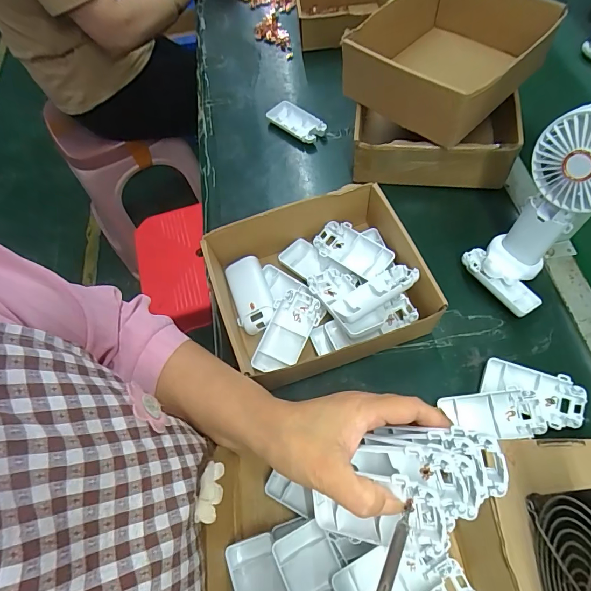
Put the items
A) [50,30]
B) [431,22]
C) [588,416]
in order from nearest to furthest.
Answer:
[588,416] → [431,22] → [50,30]

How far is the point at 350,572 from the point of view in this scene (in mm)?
300

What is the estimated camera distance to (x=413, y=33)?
1.805 feet

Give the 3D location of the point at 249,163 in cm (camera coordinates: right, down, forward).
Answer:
(-6.7, -19.4, 57.8)

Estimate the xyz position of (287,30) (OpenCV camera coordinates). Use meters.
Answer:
(-0.013, -0.492, 0.734)

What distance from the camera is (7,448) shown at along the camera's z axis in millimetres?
191

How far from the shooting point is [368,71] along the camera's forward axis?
0.476 metres

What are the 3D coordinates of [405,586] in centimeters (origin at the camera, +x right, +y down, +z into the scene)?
(8.7, 23.2, 30.0)

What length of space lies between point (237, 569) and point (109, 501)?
167 millimetres

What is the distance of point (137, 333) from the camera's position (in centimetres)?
35.5

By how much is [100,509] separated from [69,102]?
3.284 ft

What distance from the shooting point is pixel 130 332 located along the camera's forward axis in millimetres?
354

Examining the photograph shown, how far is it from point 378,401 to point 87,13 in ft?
2.963

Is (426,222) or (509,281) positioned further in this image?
(426,222)

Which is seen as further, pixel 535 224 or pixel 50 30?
pixel 50 30

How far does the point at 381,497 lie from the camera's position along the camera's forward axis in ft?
0.789

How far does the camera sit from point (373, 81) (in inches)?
19.18

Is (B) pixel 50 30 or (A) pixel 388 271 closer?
(A) pixel 388 271

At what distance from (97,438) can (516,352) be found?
0.401 meters

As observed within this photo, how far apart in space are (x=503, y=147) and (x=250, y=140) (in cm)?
35.7

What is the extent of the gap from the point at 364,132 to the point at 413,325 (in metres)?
0.323

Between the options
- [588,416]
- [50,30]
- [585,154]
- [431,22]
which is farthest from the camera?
[50,30]

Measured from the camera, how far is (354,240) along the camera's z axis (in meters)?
0.468
